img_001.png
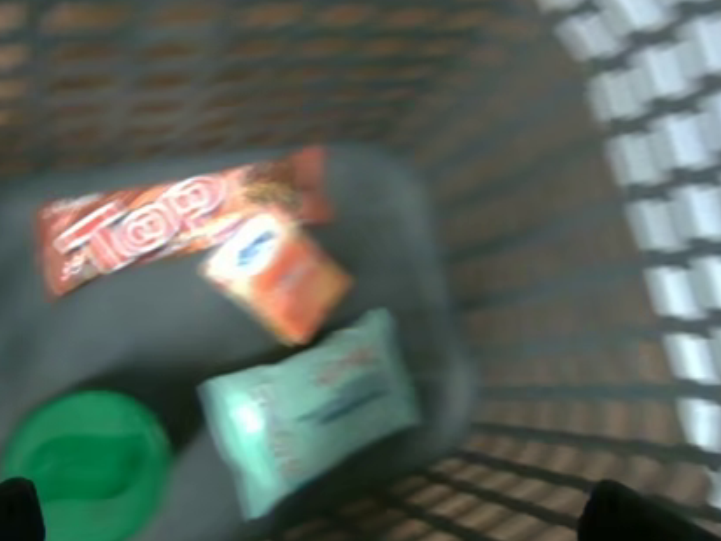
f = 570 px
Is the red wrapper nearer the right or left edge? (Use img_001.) Left.
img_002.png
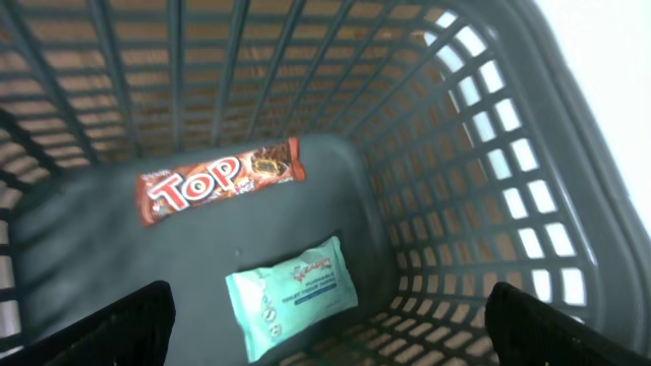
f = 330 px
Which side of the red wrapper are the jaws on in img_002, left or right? Right.
